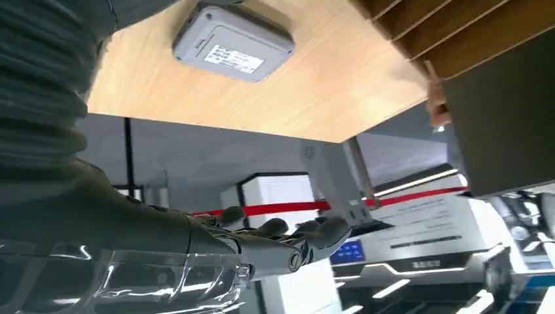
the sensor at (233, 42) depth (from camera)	293mm
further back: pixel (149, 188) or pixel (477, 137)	pixel (149, 188)
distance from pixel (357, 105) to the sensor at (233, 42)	373mm
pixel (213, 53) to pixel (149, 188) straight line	3265mm
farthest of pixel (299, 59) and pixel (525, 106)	pixel (299, 59)
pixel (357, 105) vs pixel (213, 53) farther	pixel (357, 105)
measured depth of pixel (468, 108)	292mm
